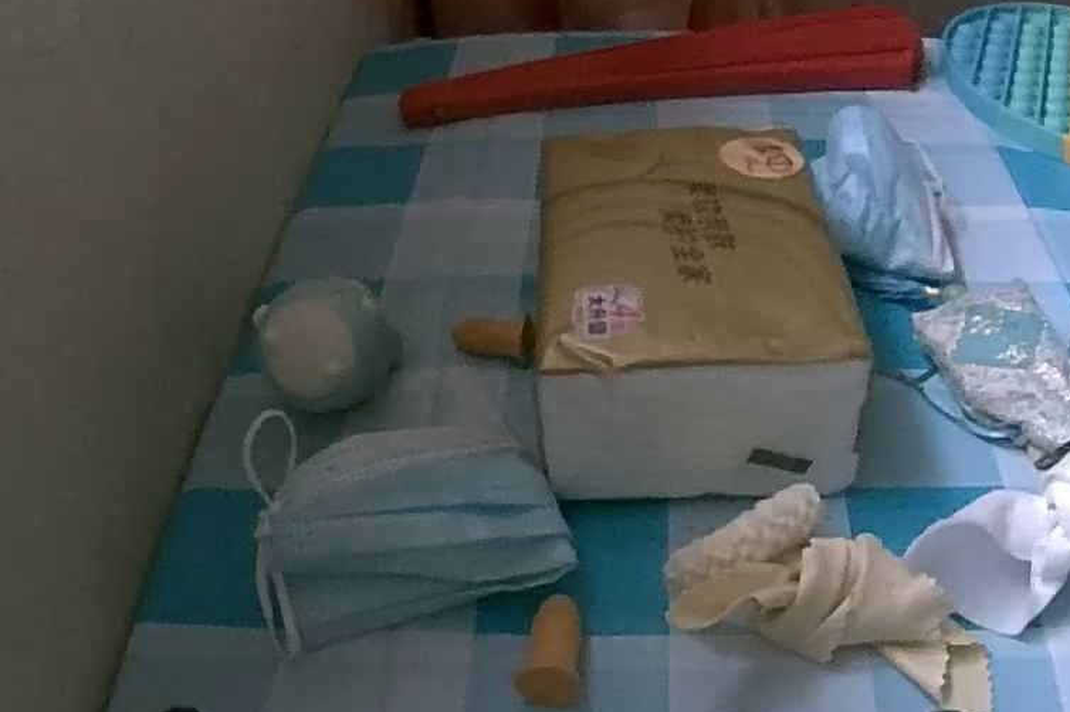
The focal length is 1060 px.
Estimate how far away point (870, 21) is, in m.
0.515
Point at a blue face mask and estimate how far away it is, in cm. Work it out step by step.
Pixel: (378, 531)
Opposite edges: (255, 540), (529, 462)
Span in pixels = √((529 - 255)² + (540 - 462)²) = 285 px
Physical span ≈ 8.1 cm
Distance = focal length · physical span / span in pixels = 1060 · 8.1 / 285 = 30.1 cm
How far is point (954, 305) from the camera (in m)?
0.357
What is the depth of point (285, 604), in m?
0.282
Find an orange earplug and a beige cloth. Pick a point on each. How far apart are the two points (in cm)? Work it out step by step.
Orange earplug: at (551, 671), depth ≈ 27.0 cm
Beige cloth: at (819, 602), depth ≈ 26.9 cm
Difference across the image ≈ 7.2 cm
Depth difference = 27.0 - 26.9 = 0.1 cm
Straight-line distance = √(difference across the image² + depth difference²) = √(7.2² + 0.1²) = 7.2 cm
